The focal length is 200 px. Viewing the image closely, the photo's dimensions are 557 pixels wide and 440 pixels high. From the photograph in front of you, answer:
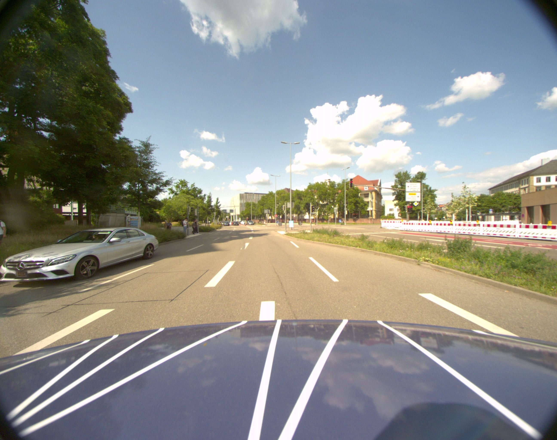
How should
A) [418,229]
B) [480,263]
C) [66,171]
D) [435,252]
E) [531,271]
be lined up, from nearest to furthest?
[531,271]
[480,263]
[435,252]
[66,171]
[418,229]

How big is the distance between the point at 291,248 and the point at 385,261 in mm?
5092

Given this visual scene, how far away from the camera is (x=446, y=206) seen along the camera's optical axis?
30.6 m

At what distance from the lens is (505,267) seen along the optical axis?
5278 mm

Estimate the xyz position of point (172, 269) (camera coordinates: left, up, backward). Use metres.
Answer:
(3.88, -1.71, -7.10)

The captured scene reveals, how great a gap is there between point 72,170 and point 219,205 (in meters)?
30.4

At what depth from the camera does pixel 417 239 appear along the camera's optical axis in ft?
47.3

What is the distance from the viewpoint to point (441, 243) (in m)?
12.2

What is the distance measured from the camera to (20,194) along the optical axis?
15.7 metres

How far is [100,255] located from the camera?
610 cm

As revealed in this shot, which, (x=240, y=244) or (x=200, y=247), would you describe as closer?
(x=200, y=247)

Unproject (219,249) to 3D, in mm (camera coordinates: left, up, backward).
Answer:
(3550, -1621, -11626)

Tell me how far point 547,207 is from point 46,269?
40021mm

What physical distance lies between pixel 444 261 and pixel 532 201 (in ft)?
101

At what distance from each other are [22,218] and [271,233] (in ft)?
70.3

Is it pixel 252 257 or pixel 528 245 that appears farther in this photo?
pixel 528 245

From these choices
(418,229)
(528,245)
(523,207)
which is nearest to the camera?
(528,245)

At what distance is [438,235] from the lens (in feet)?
55.8

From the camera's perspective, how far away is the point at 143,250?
8.10m

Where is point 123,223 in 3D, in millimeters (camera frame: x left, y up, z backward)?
(20166, -141, -25347)

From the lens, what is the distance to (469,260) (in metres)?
5.94

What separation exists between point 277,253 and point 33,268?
7811 millimetres

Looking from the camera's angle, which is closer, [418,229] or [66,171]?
[66,171]
